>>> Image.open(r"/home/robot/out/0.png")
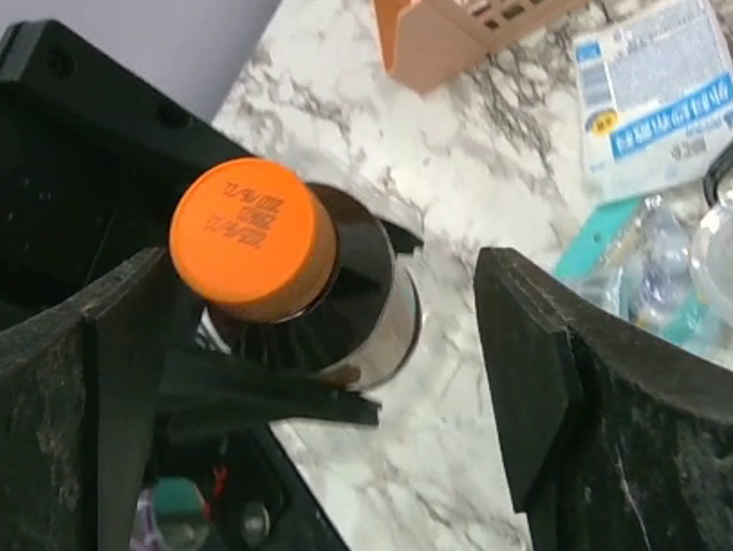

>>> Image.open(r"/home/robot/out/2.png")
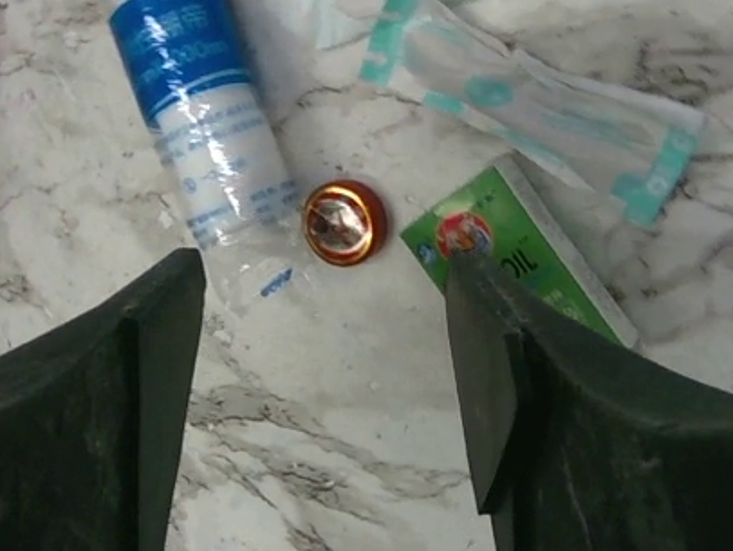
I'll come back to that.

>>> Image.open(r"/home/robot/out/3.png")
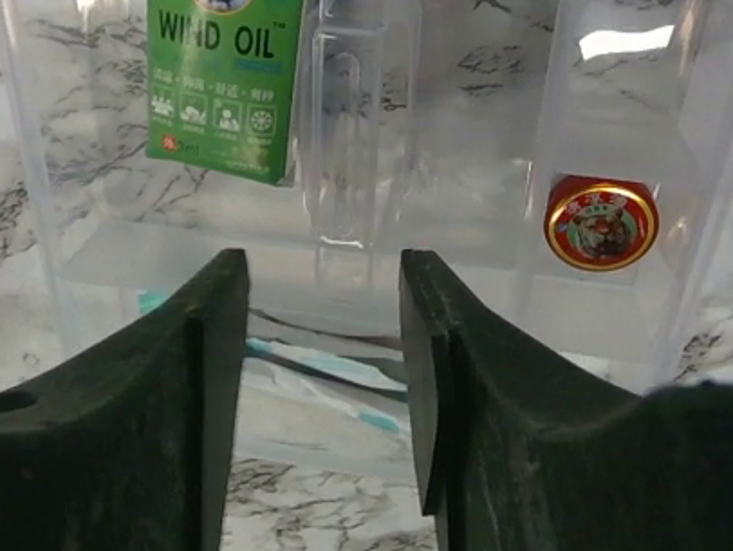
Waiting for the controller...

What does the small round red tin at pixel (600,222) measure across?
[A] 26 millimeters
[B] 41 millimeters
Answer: A
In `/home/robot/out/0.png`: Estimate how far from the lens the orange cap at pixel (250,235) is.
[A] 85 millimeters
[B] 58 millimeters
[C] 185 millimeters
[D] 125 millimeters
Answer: D
